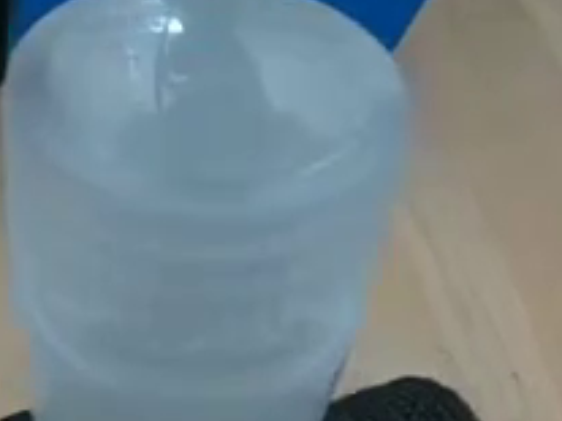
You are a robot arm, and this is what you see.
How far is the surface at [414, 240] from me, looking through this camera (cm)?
24
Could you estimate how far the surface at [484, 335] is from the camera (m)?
0.22
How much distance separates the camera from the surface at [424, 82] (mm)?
294
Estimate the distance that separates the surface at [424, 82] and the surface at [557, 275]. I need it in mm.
80
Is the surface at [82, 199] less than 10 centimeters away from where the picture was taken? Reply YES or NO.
YES
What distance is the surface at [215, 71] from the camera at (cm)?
7
